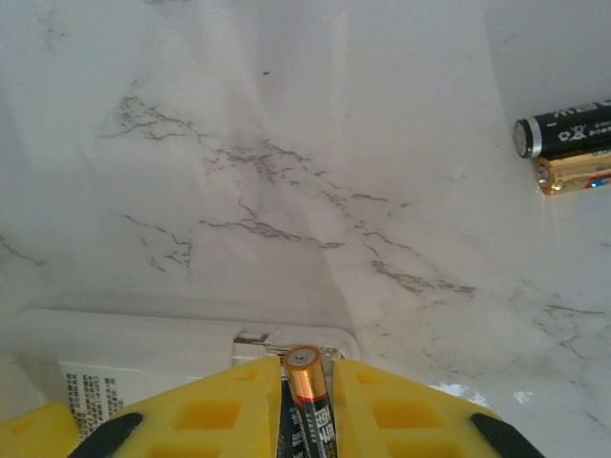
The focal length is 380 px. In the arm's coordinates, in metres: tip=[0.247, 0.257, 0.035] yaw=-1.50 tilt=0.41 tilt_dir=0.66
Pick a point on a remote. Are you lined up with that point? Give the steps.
Remote: pixel (143, 343)
Spot straight below the gripper: (311, 370)
Gap right in the picture ≈ -0.055 m
Gap up in the picture ≈ -0.001 m
Picture right, in the arm's axes = (cos(yaw), sin(yaw)) = (cos(-1.50), sin(-1.50)) = (0.071, -0.997)
Picture up, in the arm's axes = (-sin(yaw), cos(yaw)) = (0.997, 0.071)
Move = gap right * picture right + gap up * picture up = -0.055 * (0.071, -0.997) + (-0.001) * (0.997, 0.071) = (-0.005, 0.055) m
Target = tip + move = (0.247, 0.257) + (-0.005, 0.055) = (0.242, 0.312) m
Distance to move = sqrt((-0.005)^2 + 0.055^2) = 0.055 m
Lined up (within 0.02 m)? 0.055 >= 0.02, so no
